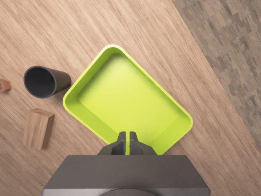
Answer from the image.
> Tell me the distance from the viewpoint to the nut at [5, 86].
A. 29.8 centimeters
B. 10.9 centimeters
C. 18.0 centimeters
D. 49.2 centimeters
A
> Give the depth of the block at [38, 128] relative to the camera.
A. 30.7 centimeters
B. 14.9 centimeters
A
> Tell me the distance from the viewpoint to the surface at [1, 74].
A. 51.5 centimeters
B. 30.7 centimeters
B
> Is the cup at [45, 81] nearer than 55 centimeters to the camera or not?
A. Yes
B. No
A
> Depth to the surface at [136, 72], please.
A. 14.2 centimeters
B. 30.1 centimeters
B
> Distance from the cup at [45, 81] to the bin at [126, 103]?
A. 5.4 centimeters
B. 2.8 centimeters
C. 20.7 centimeters
D. 10.6 centimeters
C
> How far is the bin at [126, 103] from where the picture was taken?
A. 10.8 centimeters
B. 18.5 centimeters
C. 54.8 centimeters
D. 31.9 centimeters
D
> depth from camera for the surface at [148, 19]
A. 27.8 centimeters
B. 45.5 centimeters
C. 74.4 centimeters
A
